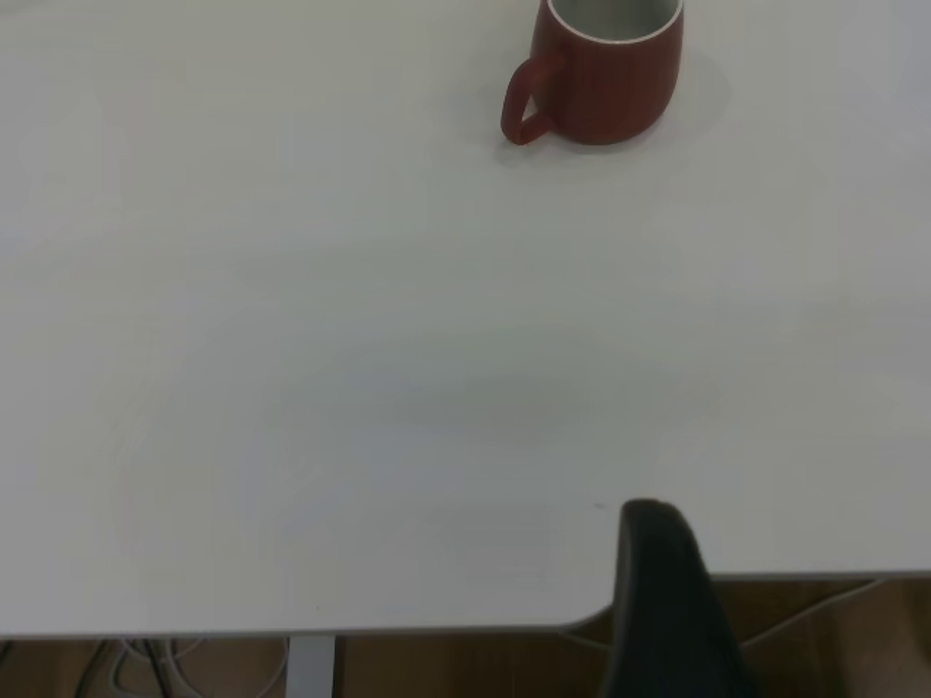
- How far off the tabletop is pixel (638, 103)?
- 3.3 cm
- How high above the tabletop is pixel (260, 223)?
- 0.0 cm
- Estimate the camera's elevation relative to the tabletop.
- 46.1 cm
